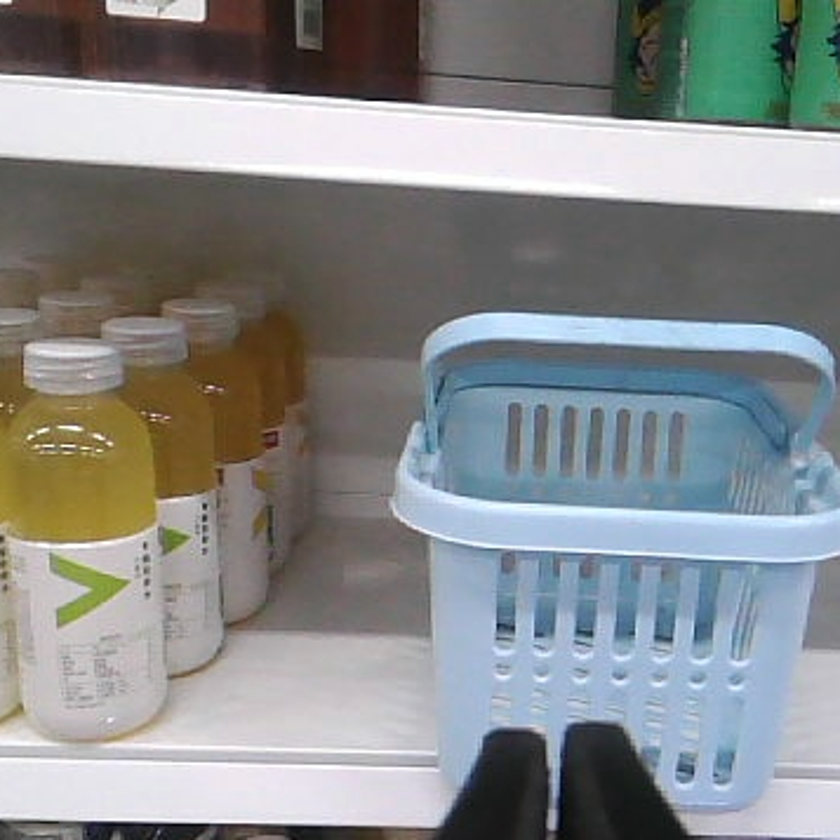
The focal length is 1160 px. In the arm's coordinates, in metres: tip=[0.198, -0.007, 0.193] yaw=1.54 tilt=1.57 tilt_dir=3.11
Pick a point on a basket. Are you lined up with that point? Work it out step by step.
Basket: pixel (631, 554)
Going straight down, the gripper lands: below the image
Error right in the image: about 0.042 m
Error up in the image: about 0.314 m
Image right, in the arm's axes = (cos(yaw), sin(yaw)) = (cos(1.54), sin(1.54)) = (0.031, 1.000)
Image up, in the arm's axes = (-sin(yaw), cos(yaw)) = (-1.000, 0.031)
Move = error right * image right + error up * image up = 0.042 * (0.031, 1.000) + 0.314 * (-1.000, 0.031) = (-0.313, 0.052) m
New position = tip + move = (0.198, -0.007) + (-0.313, 0.052) = (-0.115, 0.045) m
Distance to move = sqrt((-0.313)^2 + 0.052^2) = 0.317 m
Lined up (within 0.02 m)? 0.317 >= 0.02, so no
